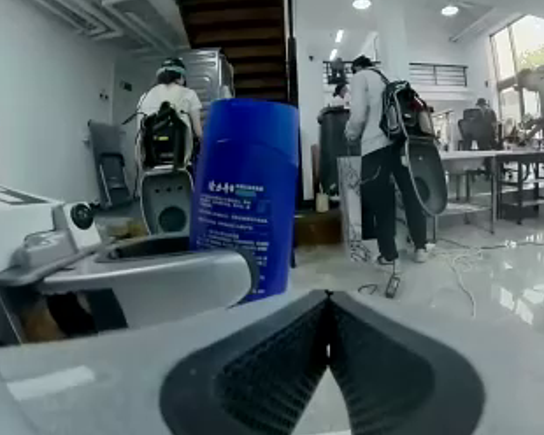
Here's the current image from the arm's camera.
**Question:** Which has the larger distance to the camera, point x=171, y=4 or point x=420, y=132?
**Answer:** point x=171, y=4

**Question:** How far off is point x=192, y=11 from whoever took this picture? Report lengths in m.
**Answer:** Approximately 2.64 m.

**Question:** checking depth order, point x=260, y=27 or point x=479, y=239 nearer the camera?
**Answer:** I'd say point x=479, y=239.

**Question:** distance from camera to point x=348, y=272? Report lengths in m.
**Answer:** 1.81 m or so.

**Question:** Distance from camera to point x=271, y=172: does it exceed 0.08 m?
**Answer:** Yes.

